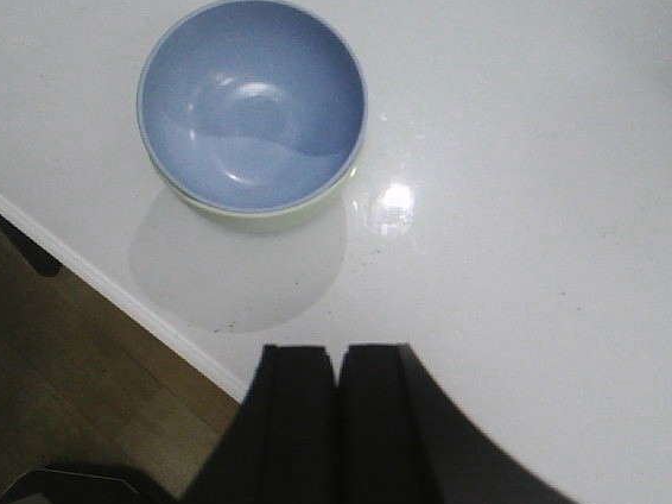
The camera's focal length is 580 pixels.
- Please identify which of the surface at (114,411) and the surface at (609,441) is nearest the camera.
- Looking at the surface at (114,411) and the surface at (609,441), the camera sits closer to the surface at (609,441).
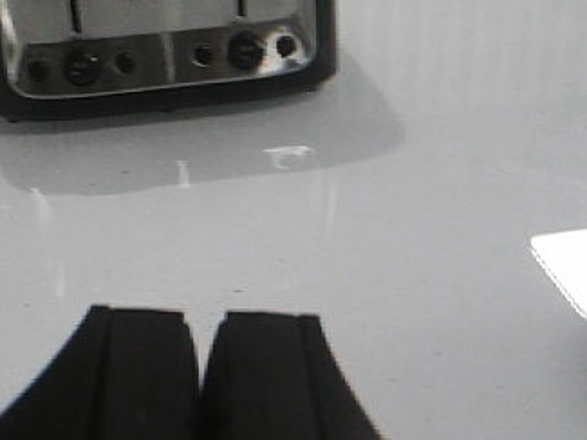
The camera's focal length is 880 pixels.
- Please identify which of the surface at (167,363) and the surface at (551,170) is nearest the camera.
- Looking at the surface at (167,363) and the surface at (551,170), the camera sits closer to the surface at (167,363).
